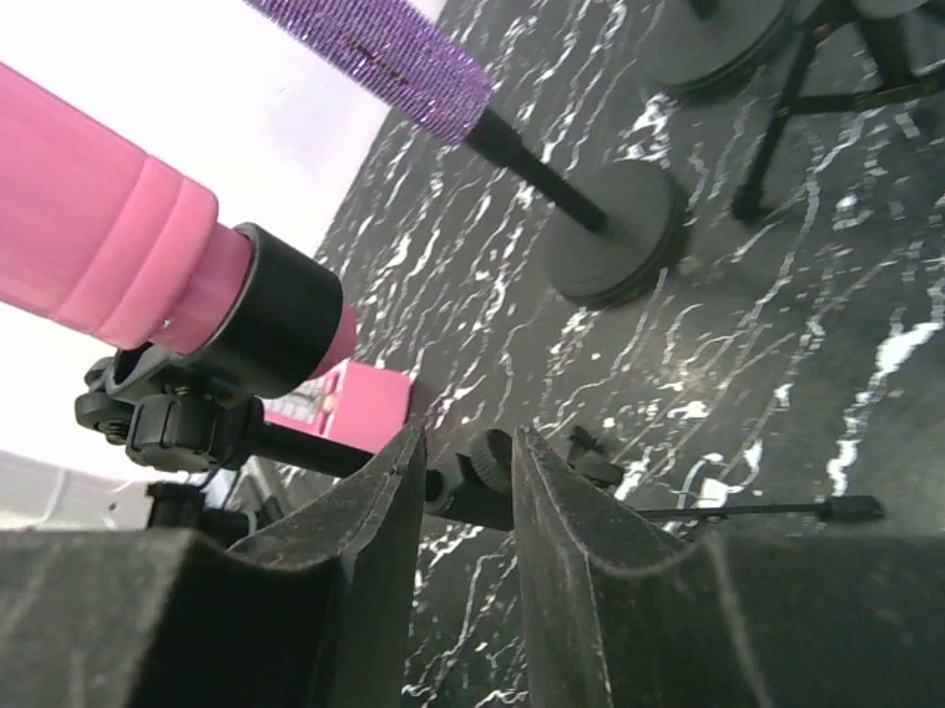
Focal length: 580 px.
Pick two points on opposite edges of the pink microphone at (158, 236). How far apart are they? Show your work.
Actual size ≈ 3.1 cm
Edges: (96, 338), (193, 181)
Apparent size = √((193 - 96)² + (338 - 181)²) = 185 px
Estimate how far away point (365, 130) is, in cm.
83.2
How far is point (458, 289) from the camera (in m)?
0.530
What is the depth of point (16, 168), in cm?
7.9
